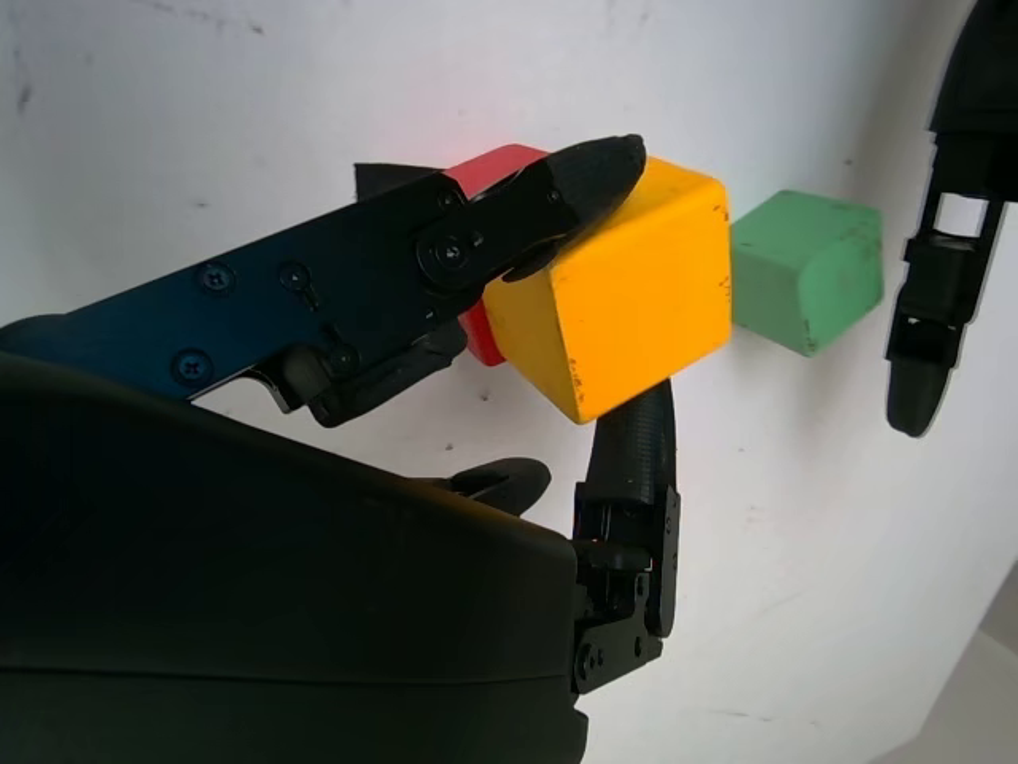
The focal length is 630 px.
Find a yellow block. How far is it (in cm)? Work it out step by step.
Position in the image: (613, 307)
Edge pixels: (529, 378), (727, 216)
Apparent size = sqrt((727 - 529)^2 + (378 - 216)^2) = 256 px
True size: about 6.3 cm
Depth = focal length * true size / apparent size = 630 * 6.3 / 256 = 15.5 cm
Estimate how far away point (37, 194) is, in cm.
16.1
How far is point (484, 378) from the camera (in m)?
0.252
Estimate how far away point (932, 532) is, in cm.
54.3
